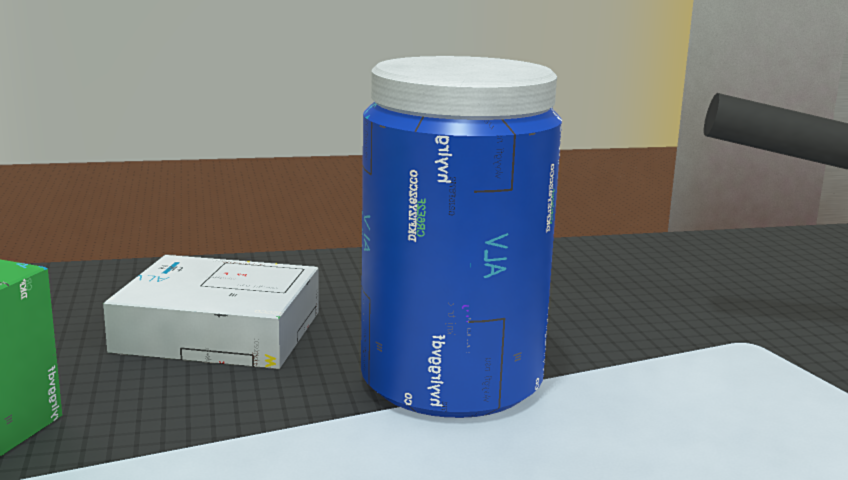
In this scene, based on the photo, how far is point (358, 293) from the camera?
547mm

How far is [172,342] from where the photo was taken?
455 millimetres

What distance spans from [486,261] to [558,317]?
150 mm

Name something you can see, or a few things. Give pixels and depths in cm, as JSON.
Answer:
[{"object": "box", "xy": [213, 311], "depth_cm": 44.7}]

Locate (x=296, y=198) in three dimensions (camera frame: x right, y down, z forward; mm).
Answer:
(-536, -174, 4041)

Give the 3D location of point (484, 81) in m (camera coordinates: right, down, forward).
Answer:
(0.023, -0.060, 0.366)

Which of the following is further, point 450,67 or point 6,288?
point 450,67

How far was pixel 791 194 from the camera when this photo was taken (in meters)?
1.302

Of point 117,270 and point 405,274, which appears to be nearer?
point 405,274

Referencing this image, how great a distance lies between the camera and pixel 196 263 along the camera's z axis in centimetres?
50.9

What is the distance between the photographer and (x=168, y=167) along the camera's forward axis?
4.485m

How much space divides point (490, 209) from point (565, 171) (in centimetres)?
430.8

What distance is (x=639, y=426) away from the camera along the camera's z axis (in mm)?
408

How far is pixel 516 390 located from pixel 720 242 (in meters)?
0.302

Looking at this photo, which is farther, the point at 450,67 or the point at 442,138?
the point at 450,67

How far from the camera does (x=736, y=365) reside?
0.468 metres

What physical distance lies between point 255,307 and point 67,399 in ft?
0.300

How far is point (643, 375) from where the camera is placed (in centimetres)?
45.5
